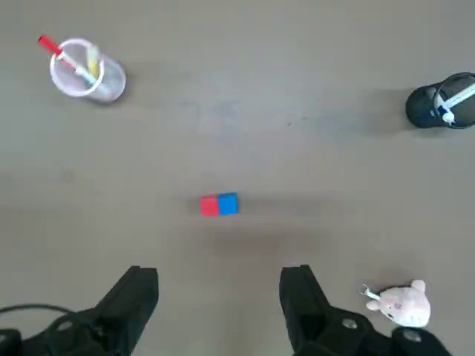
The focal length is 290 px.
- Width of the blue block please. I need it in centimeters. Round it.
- 4cm.
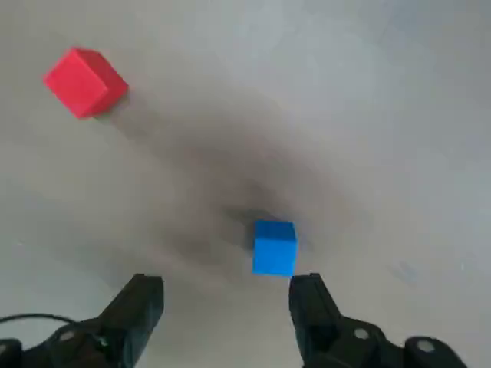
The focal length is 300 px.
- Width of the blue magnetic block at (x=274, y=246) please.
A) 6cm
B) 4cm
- B
